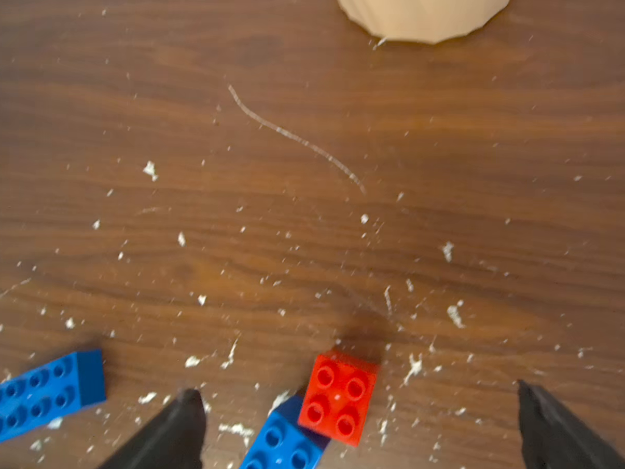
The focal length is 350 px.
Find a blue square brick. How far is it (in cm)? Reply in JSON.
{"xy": [62, 387], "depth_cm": 21.6}
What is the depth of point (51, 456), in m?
0.225
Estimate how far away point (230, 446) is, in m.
0.211
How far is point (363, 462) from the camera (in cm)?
20.0
